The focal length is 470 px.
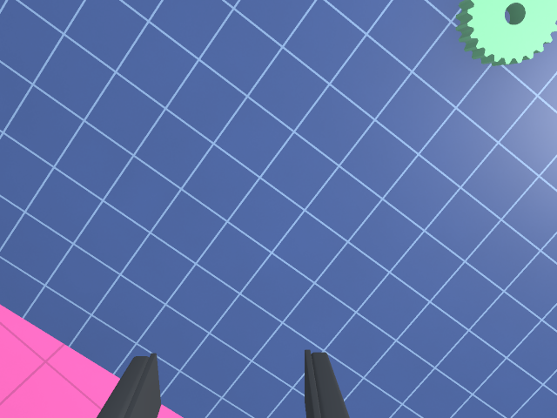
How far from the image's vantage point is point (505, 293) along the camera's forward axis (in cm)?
22.1

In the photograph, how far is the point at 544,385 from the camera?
0.232 meters

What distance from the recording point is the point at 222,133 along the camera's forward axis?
202mm

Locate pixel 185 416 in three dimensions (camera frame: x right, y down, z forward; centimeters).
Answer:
(-4.6, 10.2, 23.2)

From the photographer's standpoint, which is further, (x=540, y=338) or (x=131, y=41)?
(x=540, y=338)

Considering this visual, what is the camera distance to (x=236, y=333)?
223 mm

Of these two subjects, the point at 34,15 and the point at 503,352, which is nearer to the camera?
the point at 34,15

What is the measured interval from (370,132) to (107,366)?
0.164 metres

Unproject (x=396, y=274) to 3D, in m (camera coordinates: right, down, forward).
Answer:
(0.055, 0.030, 0.218)

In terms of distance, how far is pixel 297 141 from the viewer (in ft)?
0.667

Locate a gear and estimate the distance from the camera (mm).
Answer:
(503, 37), 184 mm

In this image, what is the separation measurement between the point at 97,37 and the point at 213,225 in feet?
0.300

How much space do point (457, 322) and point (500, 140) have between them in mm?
87

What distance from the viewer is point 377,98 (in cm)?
20.0

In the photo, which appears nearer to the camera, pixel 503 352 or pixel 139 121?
pixel 139 121

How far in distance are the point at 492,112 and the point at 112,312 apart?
192 millimetres

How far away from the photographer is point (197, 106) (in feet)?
0.653

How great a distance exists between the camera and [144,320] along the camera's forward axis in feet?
0.723
